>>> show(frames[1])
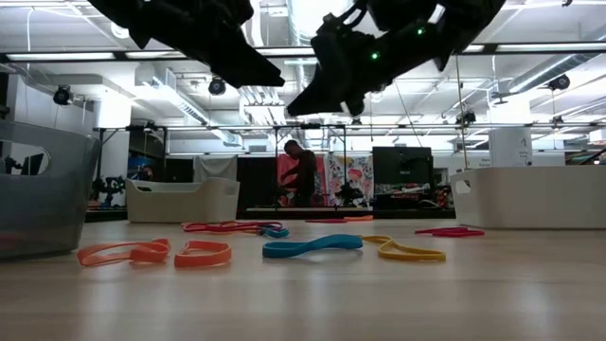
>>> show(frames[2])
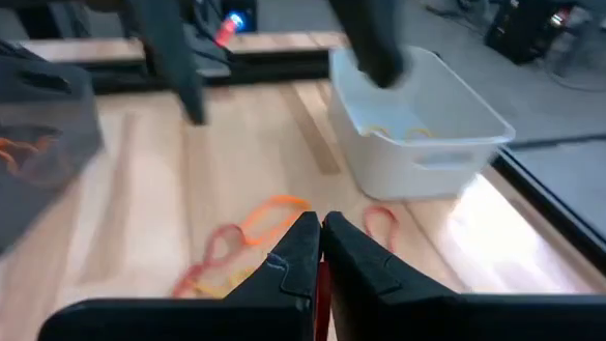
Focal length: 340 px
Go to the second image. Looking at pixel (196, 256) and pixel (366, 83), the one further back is pixel (366, 83).
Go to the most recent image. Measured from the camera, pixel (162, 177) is 34.4 cm away.
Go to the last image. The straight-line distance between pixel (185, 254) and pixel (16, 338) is 12.1 cm.
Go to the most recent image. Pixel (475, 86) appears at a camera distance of 246.3 cm.
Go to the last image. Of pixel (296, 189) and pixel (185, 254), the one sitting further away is pixel (296, 189).
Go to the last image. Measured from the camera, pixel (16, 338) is 22.0 cm away.
